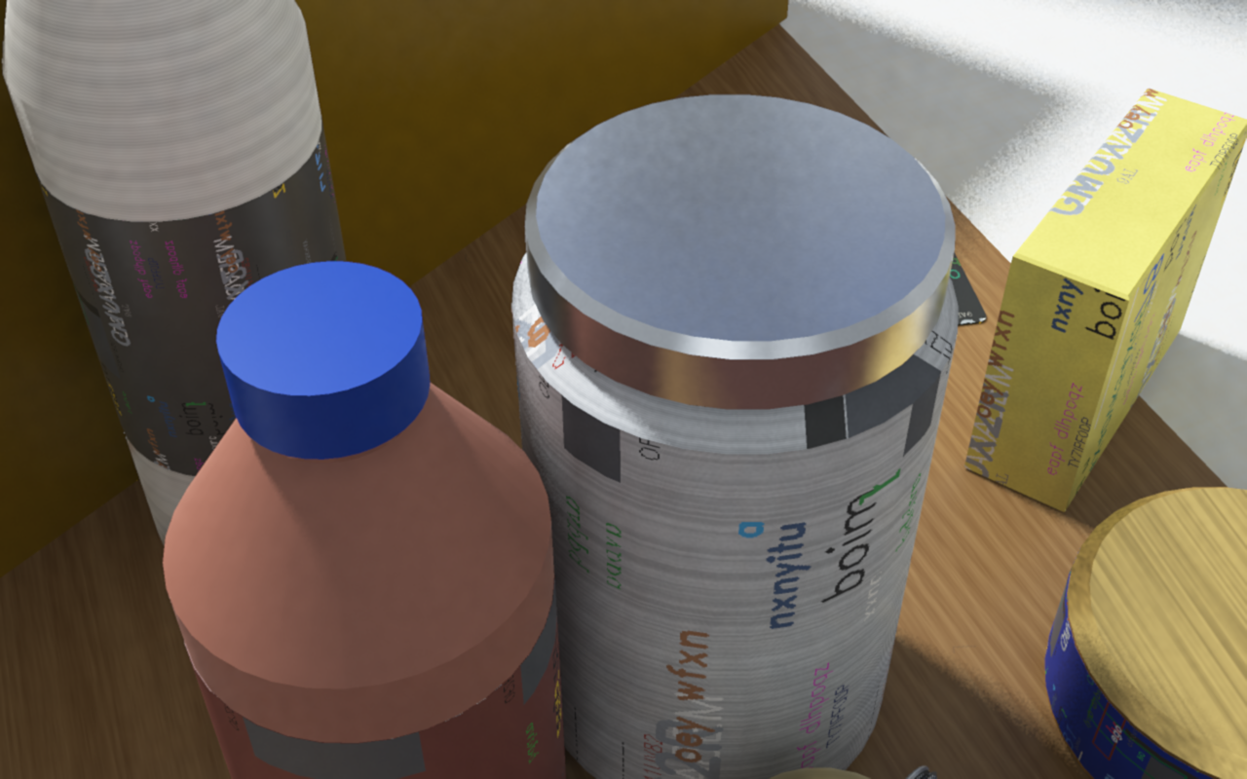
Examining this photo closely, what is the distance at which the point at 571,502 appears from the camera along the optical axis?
0.268 m

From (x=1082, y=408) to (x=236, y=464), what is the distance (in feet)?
0.726

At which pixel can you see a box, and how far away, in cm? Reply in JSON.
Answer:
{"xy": [1101, 295], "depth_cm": 34.2}

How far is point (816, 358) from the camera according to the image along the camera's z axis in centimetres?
23.2

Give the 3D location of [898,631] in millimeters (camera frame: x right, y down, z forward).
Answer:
(68, 59, 362)

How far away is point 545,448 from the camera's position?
10.50 inches

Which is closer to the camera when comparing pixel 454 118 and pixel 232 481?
pixel 232 481

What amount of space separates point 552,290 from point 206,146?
86 millimetres

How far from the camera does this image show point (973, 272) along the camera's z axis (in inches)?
18.21

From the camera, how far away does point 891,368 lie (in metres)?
0.244

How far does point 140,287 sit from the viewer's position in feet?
1.004

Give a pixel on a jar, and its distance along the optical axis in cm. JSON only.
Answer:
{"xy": [731, 426], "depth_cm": 24.0}

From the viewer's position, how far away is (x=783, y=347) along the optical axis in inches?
9.06

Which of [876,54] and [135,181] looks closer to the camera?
[135,181]

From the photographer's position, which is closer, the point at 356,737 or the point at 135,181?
the point at 356,737

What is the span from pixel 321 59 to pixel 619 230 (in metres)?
0.167

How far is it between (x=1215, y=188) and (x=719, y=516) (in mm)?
204

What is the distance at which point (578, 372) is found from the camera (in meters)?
0.249

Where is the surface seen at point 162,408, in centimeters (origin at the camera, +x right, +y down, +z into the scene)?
(-10.4, 0.4, 33.2)
